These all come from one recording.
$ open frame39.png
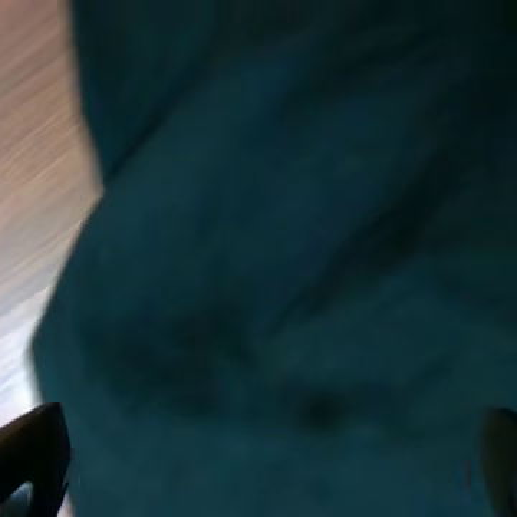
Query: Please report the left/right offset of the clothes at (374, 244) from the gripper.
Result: 1.7 inches to the right
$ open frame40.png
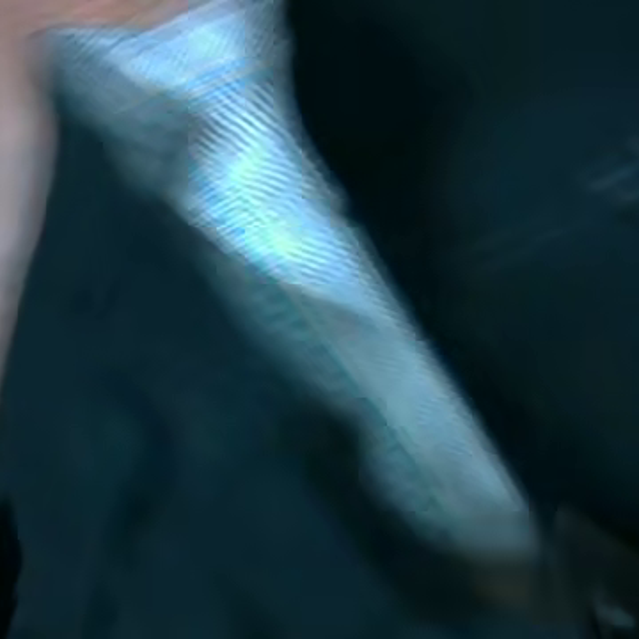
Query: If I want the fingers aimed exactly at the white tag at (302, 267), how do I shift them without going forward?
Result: 0.1 inches to the right, 0.4 inches up
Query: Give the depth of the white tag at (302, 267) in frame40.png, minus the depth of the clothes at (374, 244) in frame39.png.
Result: -1.9 inches
